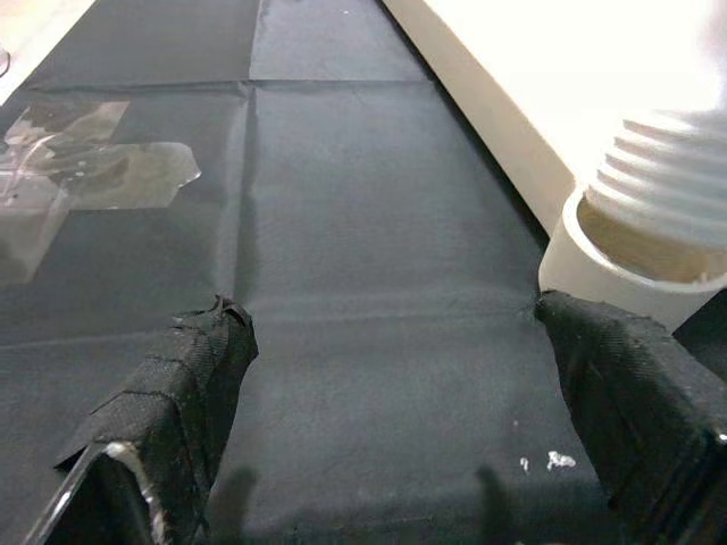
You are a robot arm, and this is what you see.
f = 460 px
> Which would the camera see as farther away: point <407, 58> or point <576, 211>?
Farther: point <407, 58>
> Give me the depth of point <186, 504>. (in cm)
Depth: 7.2 cm.
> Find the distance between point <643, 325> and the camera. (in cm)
Maybe 7.7 cm.
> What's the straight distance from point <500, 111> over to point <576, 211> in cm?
They're about 9.8 cm apart.
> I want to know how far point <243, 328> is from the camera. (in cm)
Its depth is about 9.5 cm.
